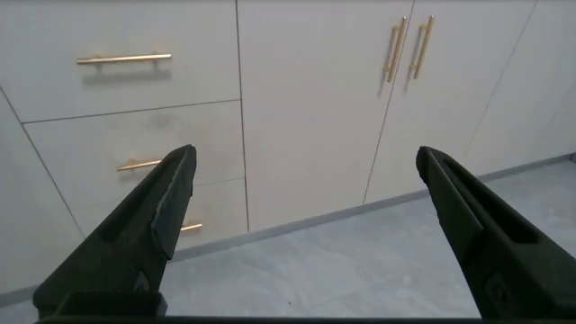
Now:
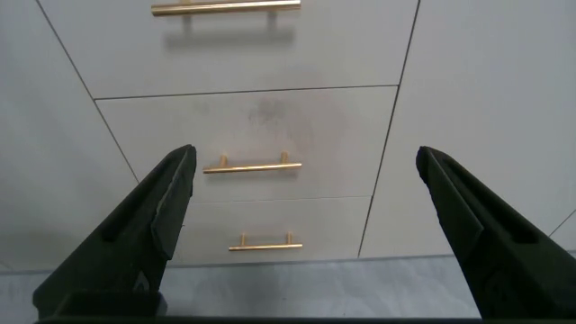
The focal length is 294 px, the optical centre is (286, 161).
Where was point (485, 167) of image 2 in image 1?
[309, 147]
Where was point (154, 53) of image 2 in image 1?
[75, 88]
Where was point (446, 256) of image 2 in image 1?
[316, 223]
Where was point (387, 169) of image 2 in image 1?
[249, 156]
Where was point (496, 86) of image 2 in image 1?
[295, 96]
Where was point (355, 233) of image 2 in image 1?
[241, 212]
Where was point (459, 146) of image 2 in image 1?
[288, 134]
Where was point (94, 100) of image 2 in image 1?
[22, 123]
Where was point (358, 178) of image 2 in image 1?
[232, 165]
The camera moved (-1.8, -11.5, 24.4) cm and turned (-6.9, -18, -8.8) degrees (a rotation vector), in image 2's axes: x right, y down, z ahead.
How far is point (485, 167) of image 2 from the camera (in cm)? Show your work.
Match in image 1: (309, 147)
Lens distortion: small
With the camera's turn undone = (309, 147) rotated by (6.9, 18, 8.8) degrees = (413, 120)
Shift in x = 413 - 485 = -72 px
Pixels from centre = 413 - 286 = 127 px
Depth = (focal length × move right - pixels from centre × move ahead) / shift = (294 × (-1.8) - 127 × 24.4) / (-72) = (-529.2 - 3098.8) / (-72) = -3628 / (-72) = 50.4 cm
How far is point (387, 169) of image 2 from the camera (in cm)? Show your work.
Match in image 1: (249, 156)
Lens distortion: small
With the camera's turn undone = (249, 156) rotated by (6.9, 18, 8.8) degrees = (346, 121)
Shift in y = 121 - 169 = -48 px
Pixels from centre = 121 - 161 = -40 px
Depth = (focal length × move down - pixels from centre × move ahead) / shift = (294 × (-11.5) - (-40) × 24.4) / (-48) = (-3381 - (-976)) / (-48) = -2405 / (-48) = 50.1 cm
